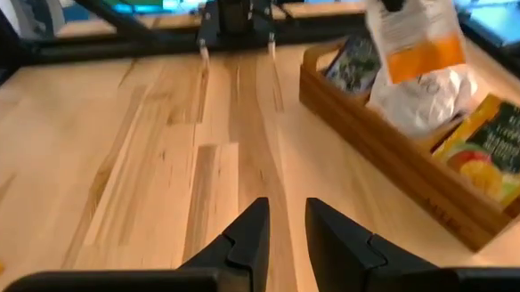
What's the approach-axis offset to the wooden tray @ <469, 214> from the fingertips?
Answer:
approximately 0.086 m
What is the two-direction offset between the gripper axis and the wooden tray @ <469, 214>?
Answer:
right 0.139 m, then down 0.055 m
